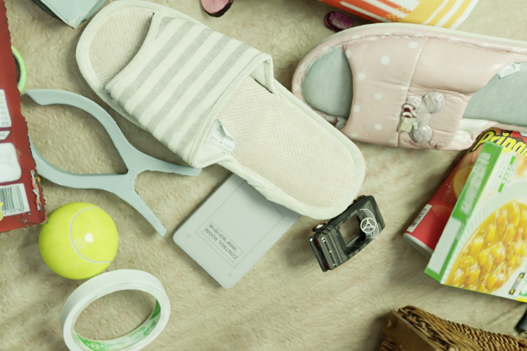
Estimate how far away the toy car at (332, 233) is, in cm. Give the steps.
Edge pixels: (314, 254), (380, 211)
Physical size ≈ 7.2 cm
Size in pixels = √((380 - 314)² + (254 - 211)²) = 79 px
Focal length ≈ 660 px
Depth = focal length · physical size / size in pixels = 660 · 7.2 / 79 = 60.2 cm
